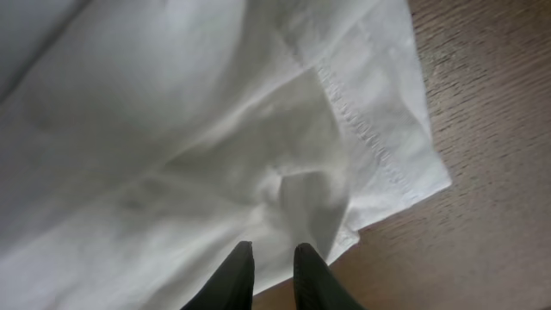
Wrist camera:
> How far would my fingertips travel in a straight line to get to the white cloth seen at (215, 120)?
5.0cm
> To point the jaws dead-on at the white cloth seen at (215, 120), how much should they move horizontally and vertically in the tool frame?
left: 1.9cm and up: 4.2cm
